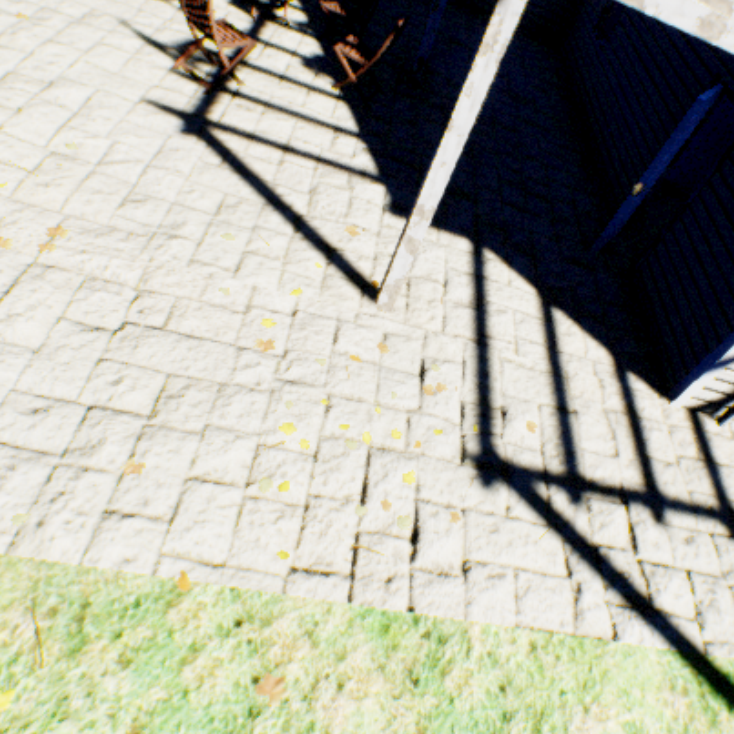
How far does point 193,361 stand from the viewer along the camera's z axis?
4599 millimetres

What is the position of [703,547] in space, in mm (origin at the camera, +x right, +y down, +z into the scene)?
(2878, 1532, 4725)

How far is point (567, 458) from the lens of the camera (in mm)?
4944

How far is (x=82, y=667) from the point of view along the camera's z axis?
332 centimetres

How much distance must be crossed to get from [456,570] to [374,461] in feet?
3.19

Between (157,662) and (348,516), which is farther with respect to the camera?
(348,516)

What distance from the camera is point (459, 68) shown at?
9.59m

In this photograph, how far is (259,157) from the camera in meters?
6.41

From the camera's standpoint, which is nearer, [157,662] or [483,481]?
[157,662]

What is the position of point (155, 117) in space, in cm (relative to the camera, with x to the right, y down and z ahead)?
(-218, -265, 634)

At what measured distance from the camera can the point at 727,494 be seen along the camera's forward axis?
5166mm

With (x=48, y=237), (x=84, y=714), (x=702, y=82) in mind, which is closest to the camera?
(x=84, y=714)

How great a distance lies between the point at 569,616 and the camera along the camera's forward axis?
160 inches

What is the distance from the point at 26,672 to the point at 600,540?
12.3 feet

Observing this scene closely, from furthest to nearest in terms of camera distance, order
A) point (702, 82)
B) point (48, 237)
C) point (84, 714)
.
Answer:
point (702, 82), point (48, 237), point (84, 714)

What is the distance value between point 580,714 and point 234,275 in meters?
4.21

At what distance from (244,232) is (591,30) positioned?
8767 millimetres

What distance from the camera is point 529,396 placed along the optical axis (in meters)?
5.27

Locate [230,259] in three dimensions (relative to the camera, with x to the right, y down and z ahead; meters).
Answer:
(-1.18, -0.98, 5.36)

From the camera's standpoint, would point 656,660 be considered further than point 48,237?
No

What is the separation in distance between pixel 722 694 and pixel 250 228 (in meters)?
5.41

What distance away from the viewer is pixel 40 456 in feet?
12.8

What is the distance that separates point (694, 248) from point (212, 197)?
5.04 metres
